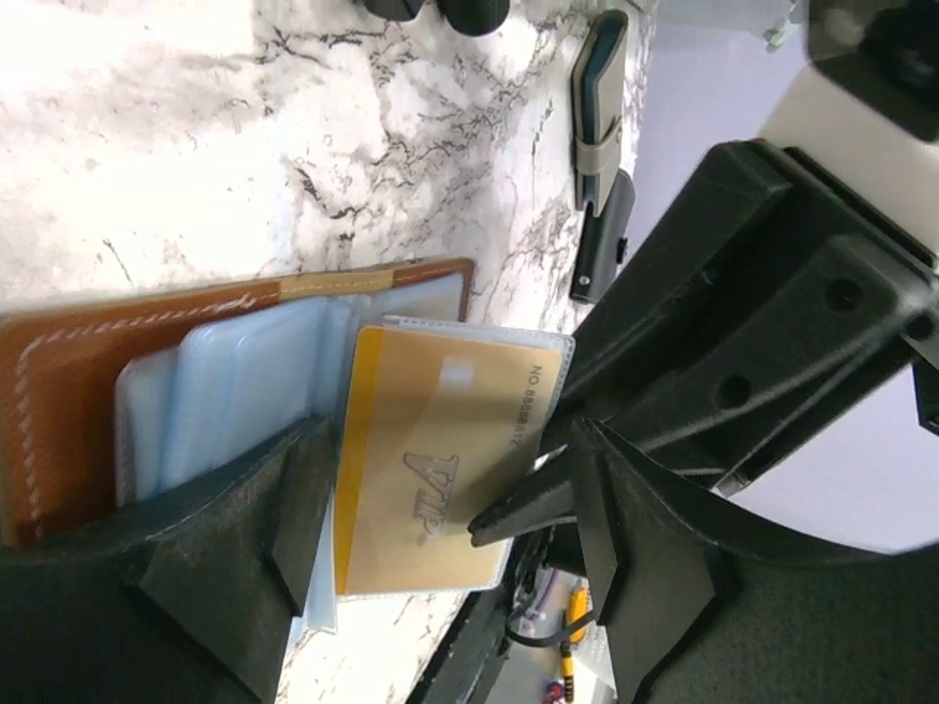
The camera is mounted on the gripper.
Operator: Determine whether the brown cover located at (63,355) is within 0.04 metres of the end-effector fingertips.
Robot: No
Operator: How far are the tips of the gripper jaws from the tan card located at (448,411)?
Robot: Approx. 0.005 metres
